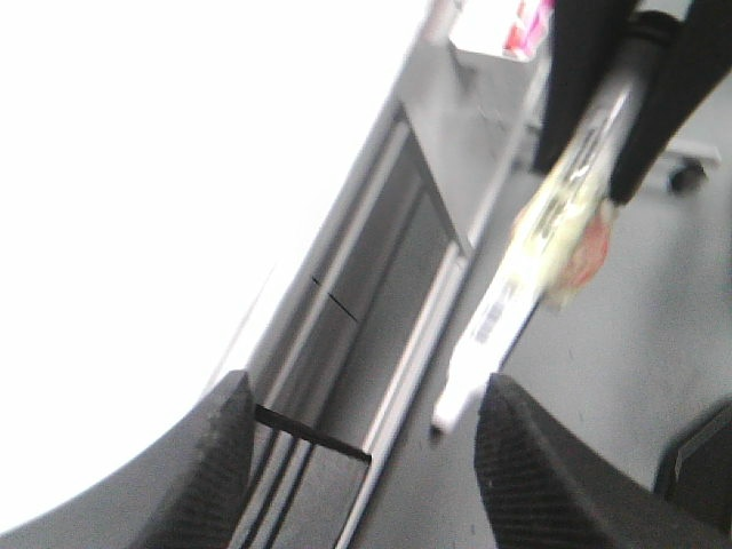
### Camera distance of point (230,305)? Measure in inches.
14.2 inches

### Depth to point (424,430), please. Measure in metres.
1.115 metres

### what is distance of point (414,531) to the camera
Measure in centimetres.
103.7 centimetres

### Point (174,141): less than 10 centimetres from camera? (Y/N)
N

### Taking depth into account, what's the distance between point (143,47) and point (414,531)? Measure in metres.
0.971 metres

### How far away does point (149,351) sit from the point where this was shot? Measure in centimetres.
33.4 centimetres

